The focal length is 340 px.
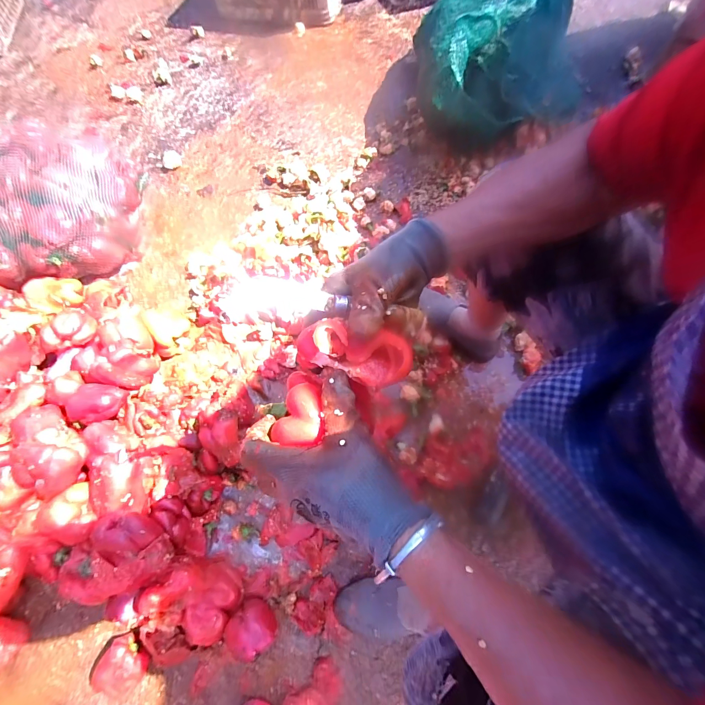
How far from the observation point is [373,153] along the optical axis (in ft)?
3.52

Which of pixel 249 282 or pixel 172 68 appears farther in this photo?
pixel 172 68

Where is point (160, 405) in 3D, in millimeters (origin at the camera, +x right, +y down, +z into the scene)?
(-385, 106, 685)

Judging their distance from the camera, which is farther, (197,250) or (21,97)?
(21,97)

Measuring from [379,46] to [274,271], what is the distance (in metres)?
1.14

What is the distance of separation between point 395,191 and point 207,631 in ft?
3.70

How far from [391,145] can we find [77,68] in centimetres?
132.1

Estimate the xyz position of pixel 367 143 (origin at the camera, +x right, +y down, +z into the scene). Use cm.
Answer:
(4.9, -69.4, 113.3)

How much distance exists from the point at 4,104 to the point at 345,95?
4.391 feet

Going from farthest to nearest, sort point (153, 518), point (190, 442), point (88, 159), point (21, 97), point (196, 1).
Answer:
point (196, 1)
point (21, 97)
point (88, 159)
point (190, 442)
point (153, 518)

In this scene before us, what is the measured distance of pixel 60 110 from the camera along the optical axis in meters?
1.33

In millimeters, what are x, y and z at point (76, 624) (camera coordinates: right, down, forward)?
(-507, 500, 626)

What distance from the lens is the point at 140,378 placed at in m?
0.71

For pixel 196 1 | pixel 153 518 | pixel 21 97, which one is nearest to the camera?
pixel 153 518

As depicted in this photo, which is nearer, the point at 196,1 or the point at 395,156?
the point at 395,156

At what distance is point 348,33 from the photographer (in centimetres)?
139.7

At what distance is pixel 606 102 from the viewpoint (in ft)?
3.59

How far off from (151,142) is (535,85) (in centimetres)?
119.4

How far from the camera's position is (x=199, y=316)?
2.788 ft

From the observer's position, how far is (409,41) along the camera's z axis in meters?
1.33

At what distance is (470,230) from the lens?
1.032 ft

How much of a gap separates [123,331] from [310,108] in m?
1.04

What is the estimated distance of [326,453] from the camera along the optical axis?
249 millimetres
